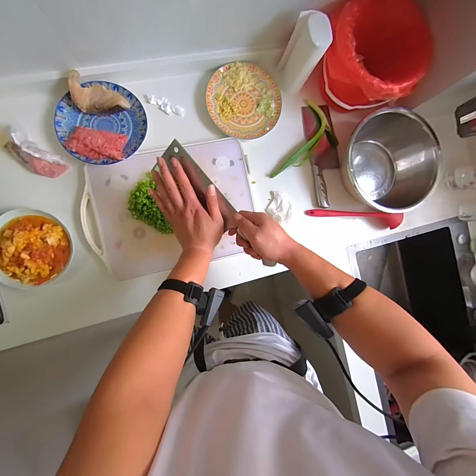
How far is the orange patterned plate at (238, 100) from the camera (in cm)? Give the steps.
Edges: (243, 61), (243, 140)
Real size ≈ 21.7 cm
Size in the image = 140 − 61 = 79 px
Focal length ≈ 220 px
Depth = focal length × real size / size in the image = 220 × 21.7 / 79 = 60.4 cm
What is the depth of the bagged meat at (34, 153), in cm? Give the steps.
Edges: (0, 128), (67, 170)
Real size ≈ 19.0 cm
Size in the image = √((67 − 0)² + (170 − 128)²) = 79 px
Depth = focal length × real size / size in the image = 220 × 19.0 / 79 = 52.9 cm
